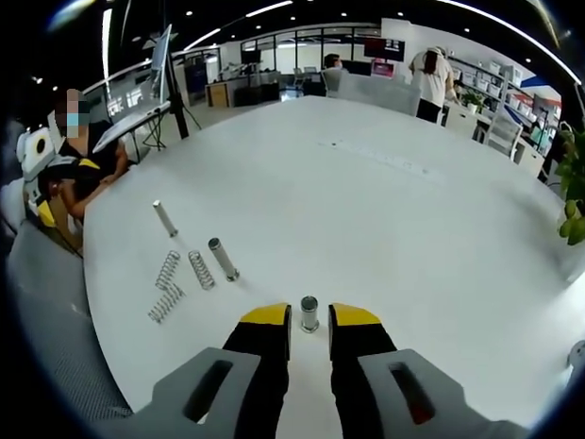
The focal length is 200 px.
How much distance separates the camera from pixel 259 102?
14.758ft

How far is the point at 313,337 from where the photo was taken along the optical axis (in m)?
0.157

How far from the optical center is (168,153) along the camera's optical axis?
1.687 feet

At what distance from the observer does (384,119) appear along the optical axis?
65.2 centimetres

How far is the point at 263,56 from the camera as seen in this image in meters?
4.184

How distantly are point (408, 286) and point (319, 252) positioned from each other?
0.109 m

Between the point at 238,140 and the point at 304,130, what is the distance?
0.188m

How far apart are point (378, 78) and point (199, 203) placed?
1.032 metres

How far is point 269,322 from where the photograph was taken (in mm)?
85

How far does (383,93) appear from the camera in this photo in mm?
801

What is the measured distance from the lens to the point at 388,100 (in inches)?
31.62

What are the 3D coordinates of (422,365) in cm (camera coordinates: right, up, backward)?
(4.3, -4.9, -4.3)

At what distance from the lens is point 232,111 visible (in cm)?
397.4

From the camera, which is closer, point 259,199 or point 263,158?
point 259,199

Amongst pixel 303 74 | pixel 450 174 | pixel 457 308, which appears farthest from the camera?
pixel 303 74

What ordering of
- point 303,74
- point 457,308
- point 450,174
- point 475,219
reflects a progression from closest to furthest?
point 457,308 < point 475,219 < point 450,174 < point 303,74

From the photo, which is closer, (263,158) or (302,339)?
(302,339)

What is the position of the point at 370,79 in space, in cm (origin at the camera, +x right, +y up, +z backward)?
(39.9, 73.8, -80.8)

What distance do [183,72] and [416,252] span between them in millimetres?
6368

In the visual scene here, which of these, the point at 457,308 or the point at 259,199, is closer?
the point at 457,308

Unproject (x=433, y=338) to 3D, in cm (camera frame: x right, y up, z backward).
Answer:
(13.6, -11.8, -13.4)

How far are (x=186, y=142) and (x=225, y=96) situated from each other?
16.192 feet

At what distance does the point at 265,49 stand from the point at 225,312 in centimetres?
626.0
